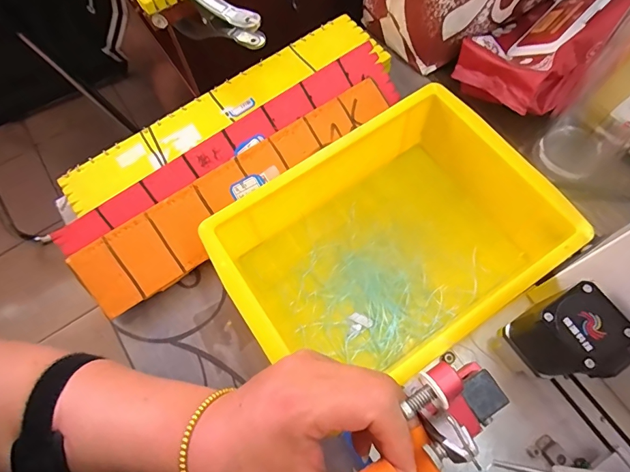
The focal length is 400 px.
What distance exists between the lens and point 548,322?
9.31 inches

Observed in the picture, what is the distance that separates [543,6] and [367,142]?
11.09 inches

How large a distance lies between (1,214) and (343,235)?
118.7cm

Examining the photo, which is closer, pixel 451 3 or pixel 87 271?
pixel 87 271

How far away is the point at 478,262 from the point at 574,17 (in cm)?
26.0

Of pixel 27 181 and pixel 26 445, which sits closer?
pixel 26 445

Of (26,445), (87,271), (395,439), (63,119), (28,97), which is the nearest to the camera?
(395,439)

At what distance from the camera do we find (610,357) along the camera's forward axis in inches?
8.88

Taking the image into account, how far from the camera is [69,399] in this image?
258mm

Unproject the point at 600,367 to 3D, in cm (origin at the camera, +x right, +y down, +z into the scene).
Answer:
(16.0, 7.4, 22.6)

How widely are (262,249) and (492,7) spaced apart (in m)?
0.33

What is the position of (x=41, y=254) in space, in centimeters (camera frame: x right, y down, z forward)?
(-84.2, 5.8, 123.8)

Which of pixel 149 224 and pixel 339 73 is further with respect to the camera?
pixel 339 73

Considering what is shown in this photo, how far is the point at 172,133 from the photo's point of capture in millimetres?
414

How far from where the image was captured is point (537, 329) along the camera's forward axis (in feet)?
0.90

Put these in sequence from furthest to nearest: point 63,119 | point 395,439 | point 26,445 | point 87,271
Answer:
point 63,119 → point 87,271 → point 26,445 → point 395,439

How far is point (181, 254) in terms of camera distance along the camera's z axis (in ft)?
1.19

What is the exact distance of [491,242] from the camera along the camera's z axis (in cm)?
36.5

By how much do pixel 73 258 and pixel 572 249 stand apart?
0.39 m

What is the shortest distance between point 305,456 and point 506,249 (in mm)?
257

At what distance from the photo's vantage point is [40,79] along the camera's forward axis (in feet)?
2.74

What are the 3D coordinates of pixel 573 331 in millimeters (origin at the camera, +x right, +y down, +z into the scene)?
(149, 55, 233)

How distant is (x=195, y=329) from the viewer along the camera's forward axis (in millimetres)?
357
